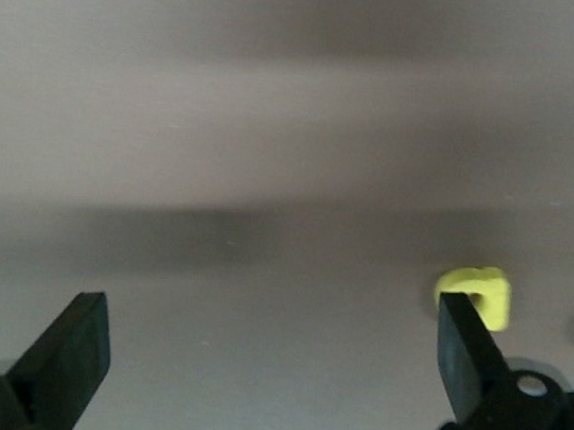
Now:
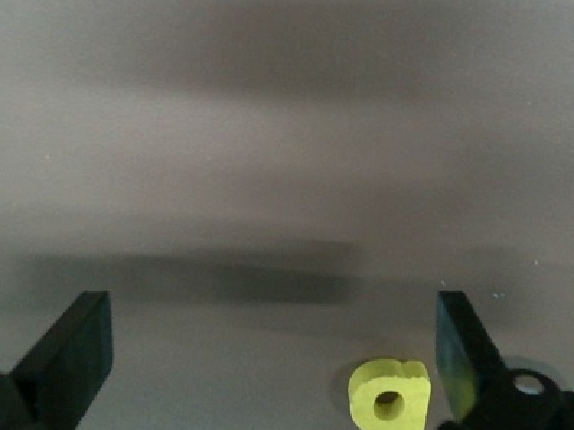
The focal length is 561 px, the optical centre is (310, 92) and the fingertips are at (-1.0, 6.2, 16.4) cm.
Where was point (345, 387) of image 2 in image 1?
[432, 294]
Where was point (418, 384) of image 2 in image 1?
[496, 285]
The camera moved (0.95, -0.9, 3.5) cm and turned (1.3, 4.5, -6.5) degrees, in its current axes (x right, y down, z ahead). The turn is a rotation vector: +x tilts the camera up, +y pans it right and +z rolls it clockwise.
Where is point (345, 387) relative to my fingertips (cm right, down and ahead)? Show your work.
In image 1: (432, 294)
Lens distortion: small
Corrected for the turn = (432, 294) rotated by (-1.3, -4.5, 6.5) degrees = (363, 316)
Disparity in y = 316 − 387 = -71 px
Pixels from centre = 316 − 92 = 224 px
Depth = (focal length × move down − pixels from centre × move ahead) ÷ disparity = (561 × (-0.9) − 224 × 3.5) ÷ (-71) = (-504.9 − 784) ÷ (-71) = -1288.9 ÷ (-71) = 18.2 cm
Right of the camera = (x − centre x) × depth ÷ focal length = (345 − 310) × 18.2 ÷ 561 = 1.1 cm
Down from the camera = (y − centre y) × depth ÷ focal length = (387 − 92) × 18.2 ÷ 561 = 9.6 cm
From the fingertips = (right, down, depth) − fingertips = (1.1, 9.6, 18.2) − (-1.0, 6.2, 16.4) = (2.1, 3.4, 1.8) cm
Would the fingertips close on that exact spot? no
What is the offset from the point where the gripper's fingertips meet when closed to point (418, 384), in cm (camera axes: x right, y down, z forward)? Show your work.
In image 1: (496, 285)
Lens distortion: small
Corrected for the turn = (496, 285) rotated by (-1.3, -4.5, 6.5) degrees = (426, 312)
Disparity in y = 312 − 384 = -72 px
Pixels from centre = 312 − 92 = 220 px
Depth = (focal length × move down − pixels from centre × move ahead) ÷ disparity = (561 × (-0.9) − 220 × 3.5) ÷ (-72) = (-504.9 − 770) ÷ (-72) = -1274.9 ÷ (-72) = 17.7 cm
Right of the camera = (x − centre x) × depth ÷ focal length = (418 − 310) × 17.7 ÷ 561 = 3.4 cm
Down from the camera = (y − centre y) × depth ÷ focal length = (384 − 92) × 17.7 ÷ 561 = 9.2 cm
From the fingertips = (right, down, depth) − fingertips = (3.4, 9.2, 17.7) − (-1.0, 6.2, 16.4) = (4.4, 3.0, 1.3) cm
Would the fingertips close on that exact spot? no
